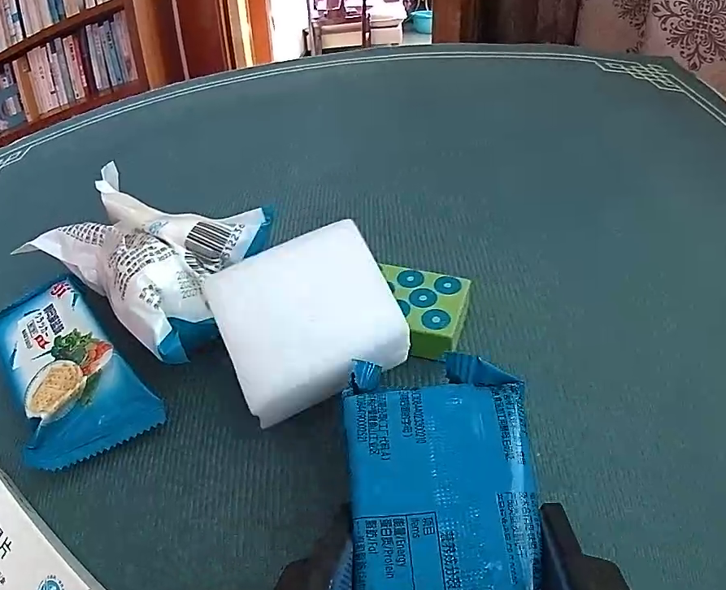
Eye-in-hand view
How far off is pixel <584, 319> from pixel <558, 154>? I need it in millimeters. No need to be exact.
about 136 millimetres
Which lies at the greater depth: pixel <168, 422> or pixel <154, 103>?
pixel <154, 103>
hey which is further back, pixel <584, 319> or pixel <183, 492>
pixel <584, 319>
